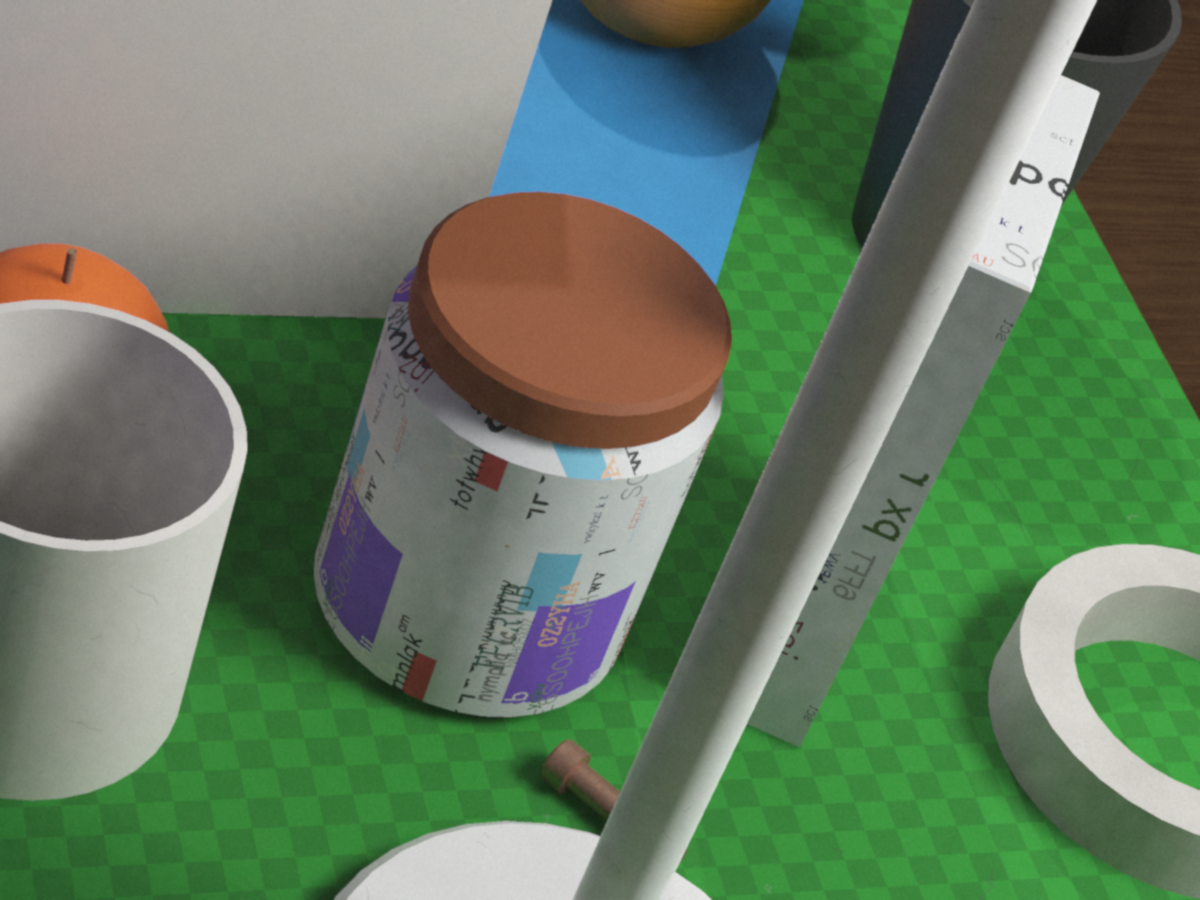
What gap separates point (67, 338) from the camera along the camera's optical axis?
0.664 m

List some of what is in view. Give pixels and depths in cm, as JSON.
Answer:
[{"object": "jar", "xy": [521, 452], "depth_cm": 65.3}]

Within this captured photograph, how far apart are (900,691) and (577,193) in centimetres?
20.8

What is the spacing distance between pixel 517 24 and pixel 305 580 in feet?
0.522

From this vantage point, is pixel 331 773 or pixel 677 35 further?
pixel 677 35

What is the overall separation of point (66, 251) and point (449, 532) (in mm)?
131

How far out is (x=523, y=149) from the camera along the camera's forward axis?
895mm

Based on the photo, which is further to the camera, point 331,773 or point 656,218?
point 656,218

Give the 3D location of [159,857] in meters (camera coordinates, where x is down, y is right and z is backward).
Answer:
(0.097, -0.104, -0.663)

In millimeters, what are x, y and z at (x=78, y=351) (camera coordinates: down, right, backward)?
(-23, -124, -667)

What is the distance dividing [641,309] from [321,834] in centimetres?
14.9

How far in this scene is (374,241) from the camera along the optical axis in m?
0.797

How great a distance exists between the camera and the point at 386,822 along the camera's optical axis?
0.689 meters

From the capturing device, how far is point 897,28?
1.006 metres

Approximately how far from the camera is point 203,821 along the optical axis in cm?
67.4

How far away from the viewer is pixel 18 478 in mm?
694

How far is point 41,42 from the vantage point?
716 mm

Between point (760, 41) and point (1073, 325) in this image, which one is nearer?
point (1073, 325)
